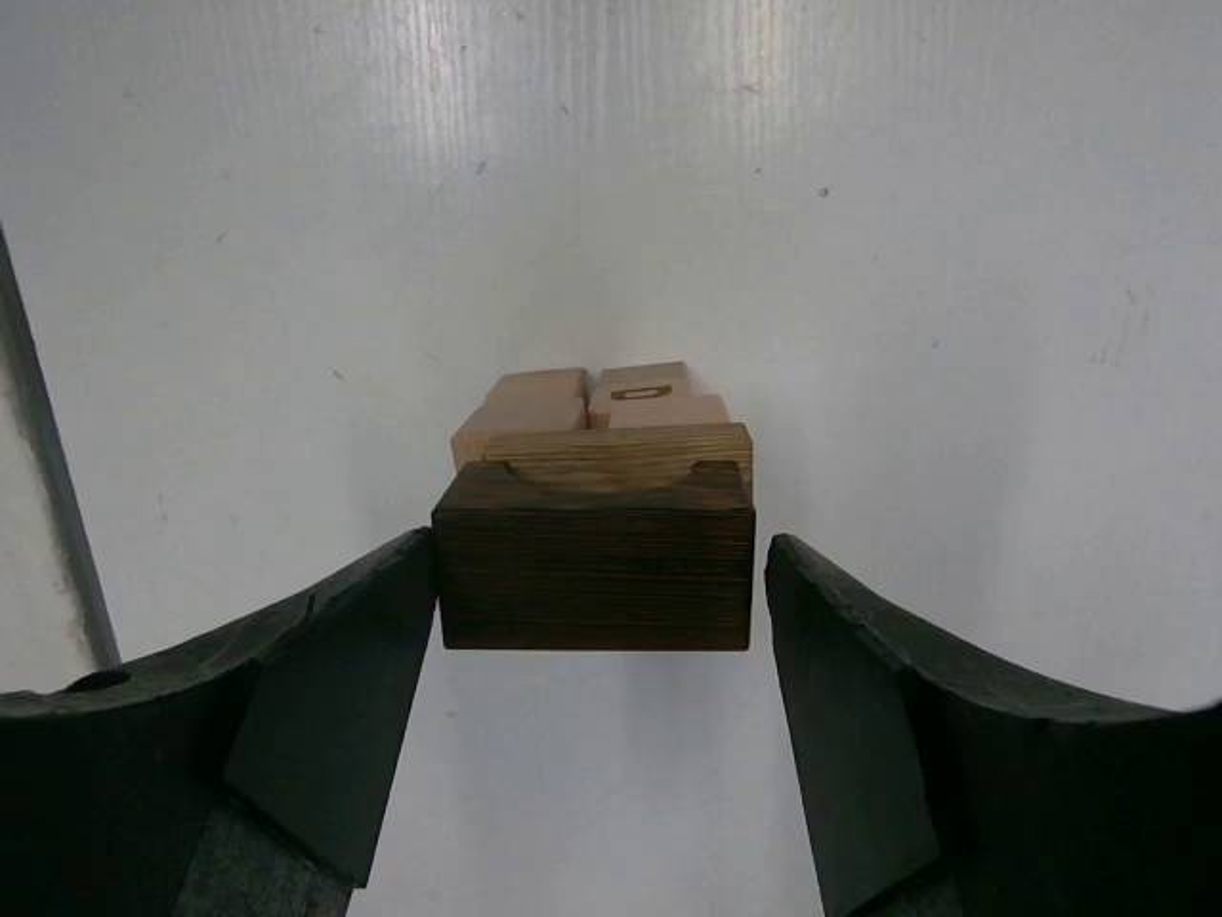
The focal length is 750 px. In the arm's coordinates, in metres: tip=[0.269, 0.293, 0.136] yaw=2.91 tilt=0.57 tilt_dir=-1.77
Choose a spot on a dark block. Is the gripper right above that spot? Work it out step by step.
Dark block: pixel (596, 585)
Where the gripper would land: (599, 547)
Error right in the image ~ 0.001 m
Error up in the image ~ -0.003 m
Image right, in the arm's axes = (cos(yaw), sin(yaw)) = (cos(2.91), sin(2.91)) = (-0.973, 0.230)
Image up, in the arm's axes = (-sin(yaw), cos(yaw)) = (-0.230, -0.973)
Move = error right * image right + error up * image up = 0.001 * (-0.973, 0.230) + (-0.003) * (-0.230, -0.973) = (0.000, 0.003) m
Target = tip + move = (0.269, 0.293) + (0.000, 0.003) = (0.269, 0.296) m
Distance to move = sqrt(0.000**2 + 0.003**2) = 0.003 m
Lined up (within 0.02 m)? 0.003 < 0.02, so yes
